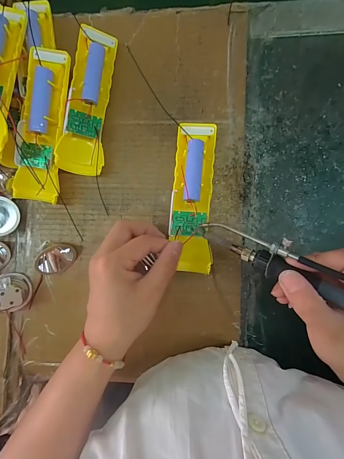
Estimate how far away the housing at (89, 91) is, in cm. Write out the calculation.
Opposite edges: (105, 32), (76, 174)
True span ≈ 16.1 cm
Span in pixels = √((105 − 76)² + (174 − 32)²) = 145 px
Focal length ≈ 260 px
Distance from the camera = focal length × true span / span in pixels = 260 × 16.1 / 145 = 28.9 cm
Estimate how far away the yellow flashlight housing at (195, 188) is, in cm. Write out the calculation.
Opposite edges: (194, 123), (189, 272)
True span ≈ 15.5 cm
Span in pixels = √((194 − 189)² + (272 − 123)²) = 149 px
Distance from the camera = focal length × true span / span in pixels = 260 × 15.5 / 149 = 27.0 cm
